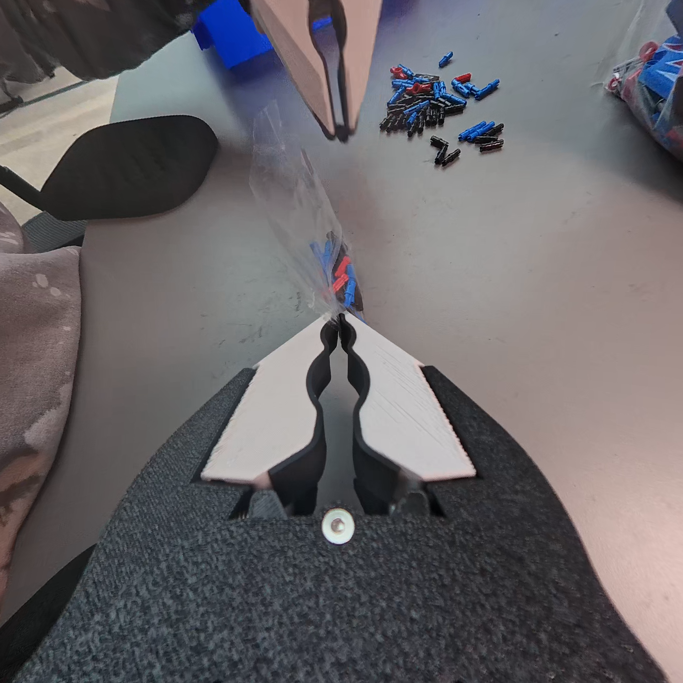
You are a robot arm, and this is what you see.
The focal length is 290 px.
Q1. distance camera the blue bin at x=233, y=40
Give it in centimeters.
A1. Somewhere near 33.6 cm.

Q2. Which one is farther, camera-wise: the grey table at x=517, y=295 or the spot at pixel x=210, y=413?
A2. The grey table at x=517, y=295 is further away.

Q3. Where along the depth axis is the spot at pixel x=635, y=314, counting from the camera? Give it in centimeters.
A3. Depth: 15.6 cm.

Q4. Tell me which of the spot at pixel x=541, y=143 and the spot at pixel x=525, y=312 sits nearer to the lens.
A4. The spot at pixel x=525, y=312 is nearer the lens.

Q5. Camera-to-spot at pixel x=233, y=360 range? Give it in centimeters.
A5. 19.1 cm from the camera.

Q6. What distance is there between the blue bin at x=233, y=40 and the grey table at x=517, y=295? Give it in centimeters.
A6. Just about 43.2 cm.

